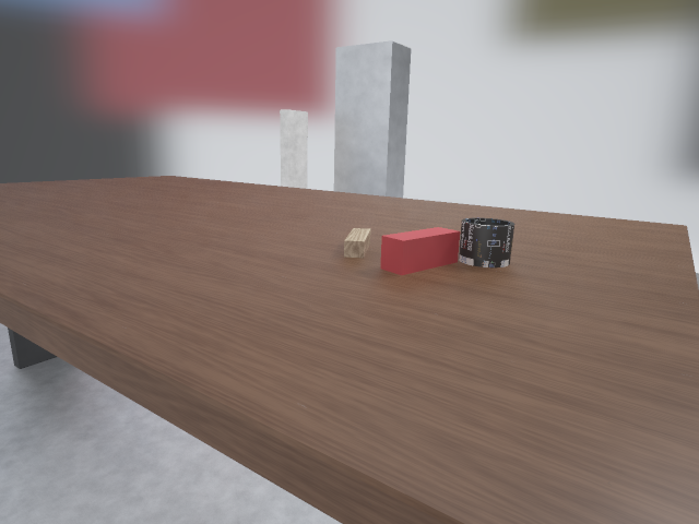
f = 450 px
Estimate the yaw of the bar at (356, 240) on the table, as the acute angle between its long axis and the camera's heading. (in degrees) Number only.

7

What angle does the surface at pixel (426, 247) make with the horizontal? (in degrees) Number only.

90

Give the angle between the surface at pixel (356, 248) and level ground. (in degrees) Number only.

90

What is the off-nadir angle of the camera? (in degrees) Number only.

75

